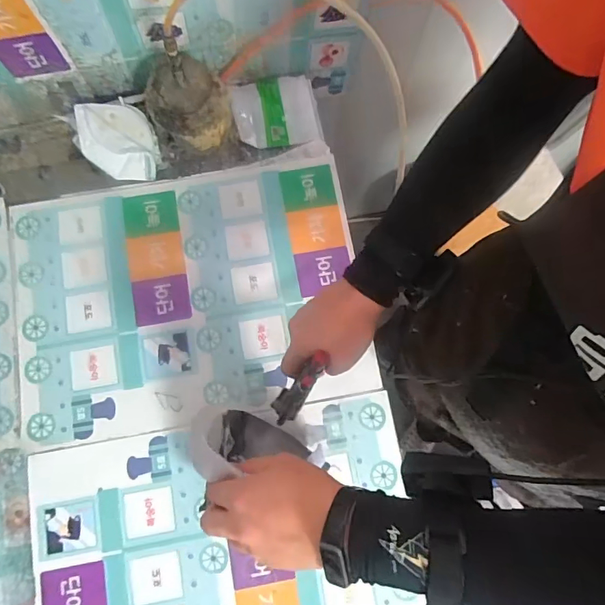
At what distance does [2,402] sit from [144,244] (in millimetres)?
316

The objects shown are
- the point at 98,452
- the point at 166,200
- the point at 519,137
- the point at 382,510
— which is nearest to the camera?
the point at 382,510

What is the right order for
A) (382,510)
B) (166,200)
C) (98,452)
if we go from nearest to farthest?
(382,510)
(98,452)
(166,200)

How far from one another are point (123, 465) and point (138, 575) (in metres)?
0.150

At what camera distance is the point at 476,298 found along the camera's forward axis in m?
0.457

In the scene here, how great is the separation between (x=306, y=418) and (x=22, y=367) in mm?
437

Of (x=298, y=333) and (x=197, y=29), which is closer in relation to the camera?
(x=298, y=333)

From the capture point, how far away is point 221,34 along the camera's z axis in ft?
2.213

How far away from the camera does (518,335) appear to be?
40.2 centimetres

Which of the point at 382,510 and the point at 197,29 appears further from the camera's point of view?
the point at 197,29

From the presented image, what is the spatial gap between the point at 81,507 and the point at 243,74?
2.410 feet

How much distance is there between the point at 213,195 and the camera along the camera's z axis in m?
0.717

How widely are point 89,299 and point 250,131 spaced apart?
0.377 m

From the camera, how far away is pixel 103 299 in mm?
687

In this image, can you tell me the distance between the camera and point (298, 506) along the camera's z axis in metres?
0.349

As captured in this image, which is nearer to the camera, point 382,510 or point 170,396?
point 382,510

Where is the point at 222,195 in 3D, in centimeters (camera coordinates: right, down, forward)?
(-13.0, -17.4, 71.9)

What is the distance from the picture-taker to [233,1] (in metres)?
0.610

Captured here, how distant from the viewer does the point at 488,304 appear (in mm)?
438

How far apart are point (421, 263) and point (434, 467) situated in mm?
196

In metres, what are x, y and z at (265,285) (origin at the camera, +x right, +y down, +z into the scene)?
(-0.059, -0.028, 0.698)

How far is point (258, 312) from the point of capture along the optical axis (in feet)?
2.261

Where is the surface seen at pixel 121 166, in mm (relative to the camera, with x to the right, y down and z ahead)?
(-291, -218, 711)
